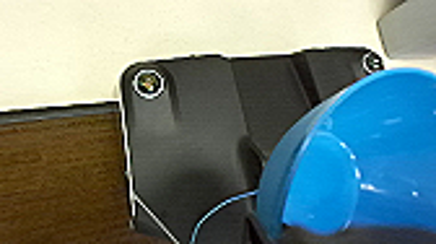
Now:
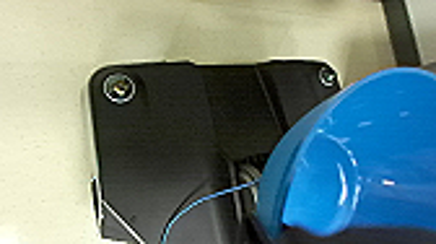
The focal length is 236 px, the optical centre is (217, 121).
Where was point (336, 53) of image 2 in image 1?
[379, 37]
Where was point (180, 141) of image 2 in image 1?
[209, 136]
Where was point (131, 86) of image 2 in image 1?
[159, 81]
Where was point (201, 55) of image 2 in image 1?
[231, 47]
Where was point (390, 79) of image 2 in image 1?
moved
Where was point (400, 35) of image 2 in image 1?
out of view
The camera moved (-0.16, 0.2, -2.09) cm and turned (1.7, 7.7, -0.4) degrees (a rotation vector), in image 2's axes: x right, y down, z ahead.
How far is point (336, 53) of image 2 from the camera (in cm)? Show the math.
In image 1: (379, 37)
Lens distortion: small
With the camera's turn undone = (379, 37) rotated by (-1.7, -7.7, 0.4) degrees = (335, 52)
Shift in x = 335 - 336 = -1 px, too small to triangulate
Estimated depth: about 112.3 cm
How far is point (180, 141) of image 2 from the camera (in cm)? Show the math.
In image 1: (209, 136)
Lens distortion: small
With the camera's turn undone = (209, 136) rotated by (-1.7, -7.7, 0.4) degrees = (177, 143)
Shift in x = 177 - 180 = -3 px, too small to triangulate
Estimated depth: about 45.2 cm
